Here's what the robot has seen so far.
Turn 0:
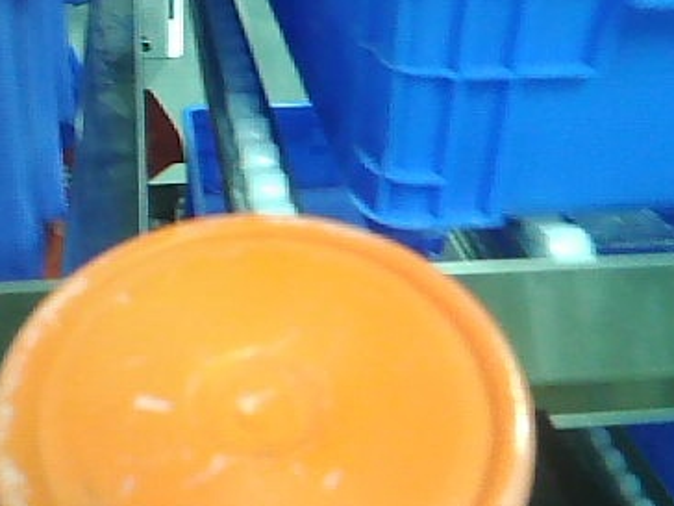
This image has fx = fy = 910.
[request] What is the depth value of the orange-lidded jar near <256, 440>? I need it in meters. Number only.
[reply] 0.082
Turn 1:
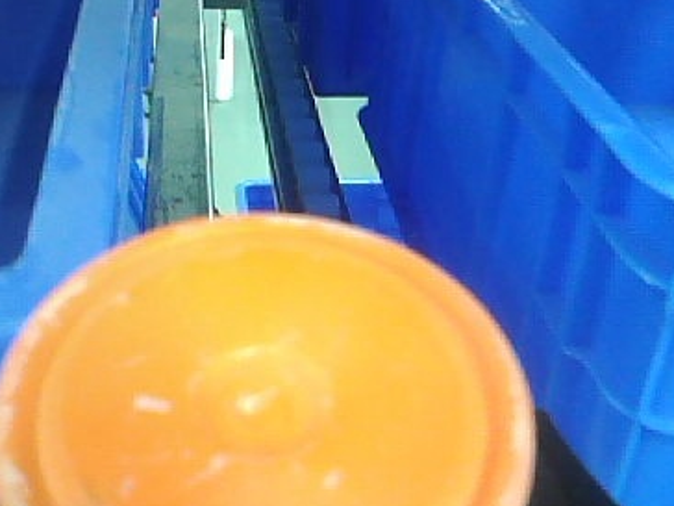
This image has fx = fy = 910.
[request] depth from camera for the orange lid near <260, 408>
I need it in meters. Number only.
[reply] 0.084
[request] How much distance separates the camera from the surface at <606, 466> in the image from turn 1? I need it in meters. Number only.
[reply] 0.300
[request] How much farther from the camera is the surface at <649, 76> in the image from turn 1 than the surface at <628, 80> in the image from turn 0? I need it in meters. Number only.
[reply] 0.224
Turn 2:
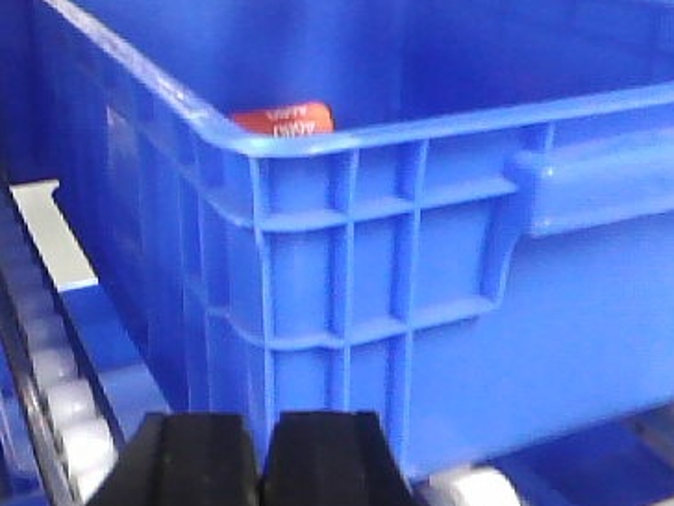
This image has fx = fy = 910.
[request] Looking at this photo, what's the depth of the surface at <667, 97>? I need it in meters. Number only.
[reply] 0.355
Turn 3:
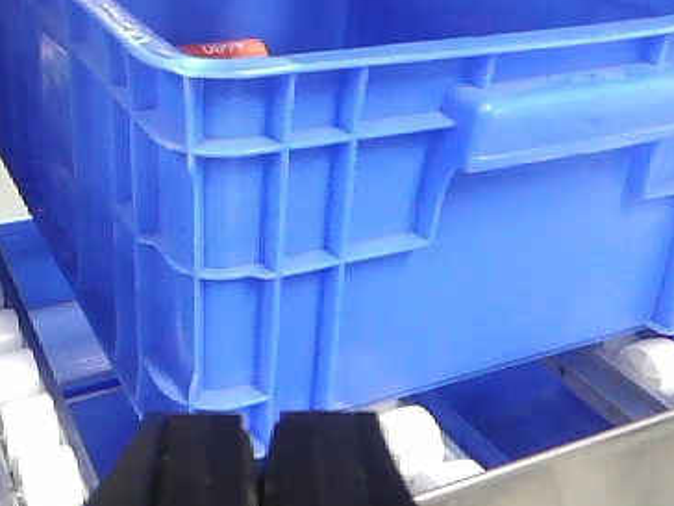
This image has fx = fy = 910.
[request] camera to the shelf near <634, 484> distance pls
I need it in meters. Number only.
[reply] 0.390
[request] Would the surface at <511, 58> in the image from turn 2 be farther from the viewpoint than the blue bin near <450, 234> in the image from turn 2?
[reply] Yes.
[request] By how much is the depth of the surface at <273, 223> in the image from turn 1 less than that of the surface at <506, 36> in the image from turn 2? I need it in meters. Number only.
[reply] 0.541
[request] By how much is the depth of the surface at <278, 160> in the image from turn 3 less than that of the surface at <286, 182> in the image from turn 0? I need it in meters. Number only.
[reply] 0.204
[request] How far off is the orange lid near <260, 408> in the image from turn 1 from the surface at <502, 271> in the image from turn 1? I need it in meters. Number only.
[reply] 0.296
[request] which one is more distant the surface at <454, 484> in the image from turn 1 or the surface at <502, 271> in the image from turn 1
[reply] surface at <502, 271> in the image from turn 1
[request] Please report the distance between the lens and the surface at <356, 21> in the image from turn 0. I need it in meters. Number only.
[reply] 0.459
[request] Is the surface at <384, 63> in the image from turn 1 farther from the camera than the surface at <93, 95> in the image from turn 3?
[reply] Yes.
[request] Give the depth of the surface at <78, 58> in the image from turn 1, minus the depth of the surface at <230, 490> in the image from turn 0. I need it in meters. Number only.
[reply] 0.163
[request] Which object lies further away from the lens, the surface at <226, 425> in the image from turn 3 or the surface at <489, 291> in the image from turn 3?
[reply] surface at <489, 291> in the image from turn 3
